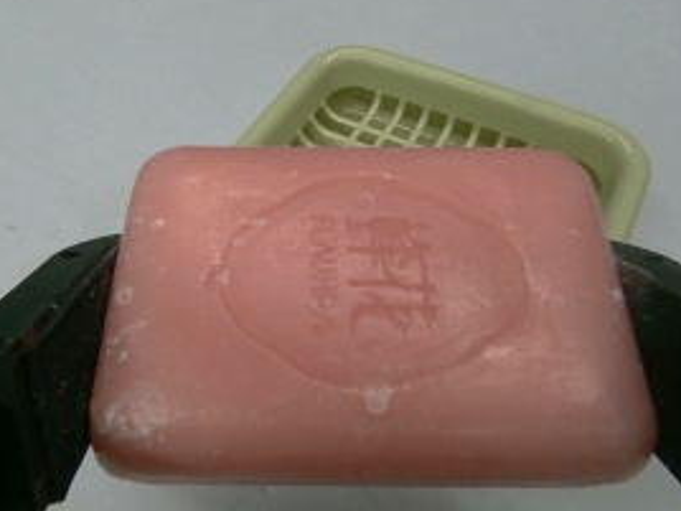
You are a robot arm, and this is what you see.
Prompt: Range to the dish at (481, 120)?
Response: Approx. 19.9 cm.

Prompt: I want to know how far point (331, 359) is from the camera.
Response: Approx. 7.2 cm.

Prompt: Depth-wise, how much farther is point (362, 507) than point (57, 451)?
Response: Approx. 8.3 cm.

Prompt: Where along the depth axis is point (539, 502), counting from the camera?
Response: Approx. 15.3 cm.

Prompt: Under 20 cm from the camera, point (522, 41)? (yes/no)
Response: No.

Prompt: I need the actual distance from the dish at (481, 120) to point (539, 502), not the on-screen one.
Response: Approx. 12.4 cm.

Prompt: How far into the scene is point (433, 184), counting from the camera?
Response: Approx. 8.6 cm.

